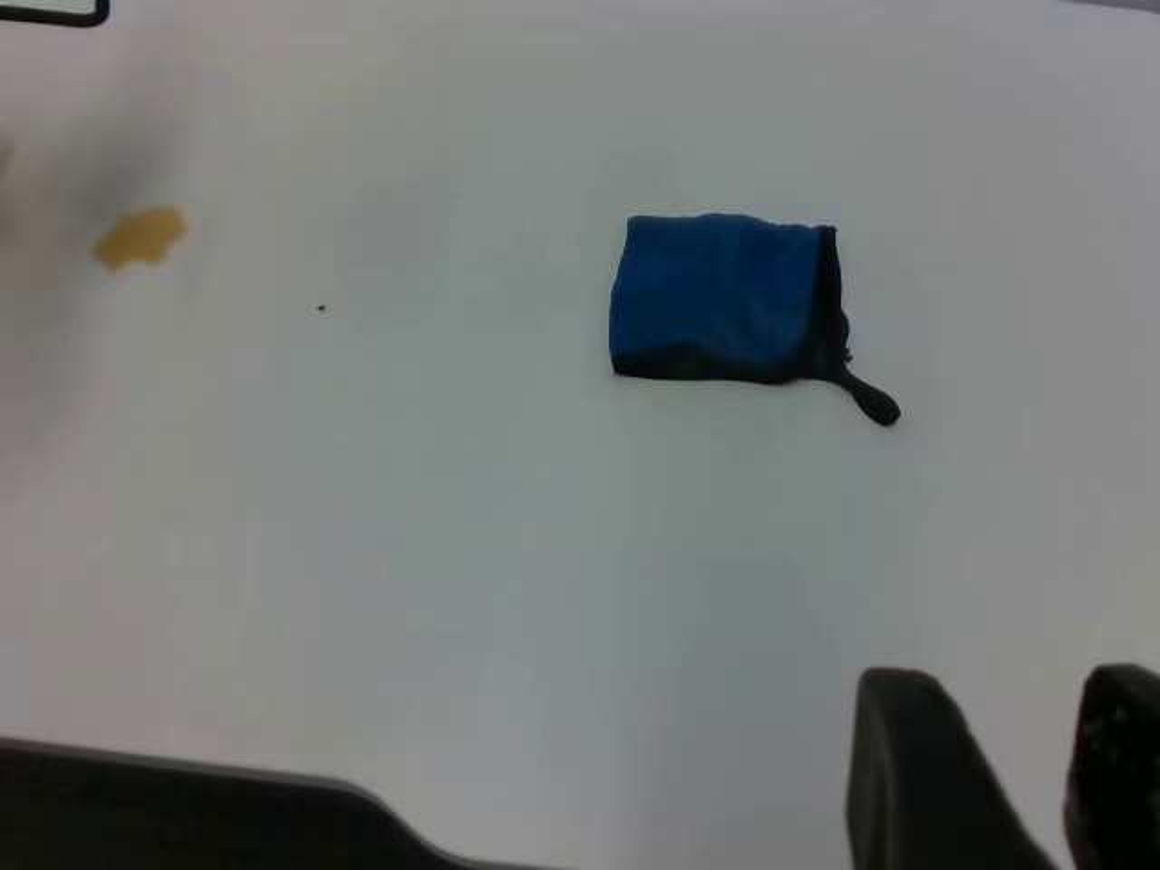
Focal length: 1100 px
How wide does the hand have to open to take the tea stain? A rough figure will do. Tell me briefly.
About 0.05m.
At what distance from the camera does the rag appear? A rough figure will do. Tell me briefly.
I'd say 0.59m.
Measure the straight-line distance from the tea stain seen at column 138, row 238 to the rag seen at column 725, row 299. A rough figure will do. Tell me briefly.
The distance is about 0.33m.
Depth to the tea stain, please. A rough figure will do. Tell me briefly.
About 0.62m from the camera.
